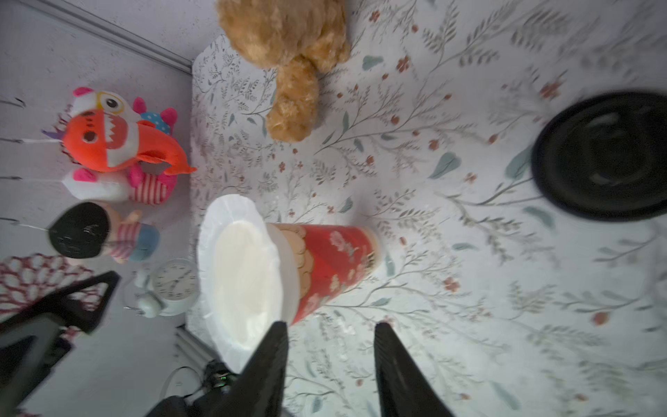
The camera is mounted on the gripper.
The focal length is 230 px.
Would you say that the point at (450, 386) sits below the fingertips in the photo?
yes
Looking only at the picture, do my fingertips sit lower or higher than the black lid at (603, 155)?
lower
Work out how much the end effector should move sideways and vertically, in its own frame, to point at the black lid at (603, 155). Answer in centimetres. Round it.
20 cm right and 4 cm up
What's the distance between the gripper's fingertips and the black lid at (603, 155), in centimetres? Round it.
about 23 cm
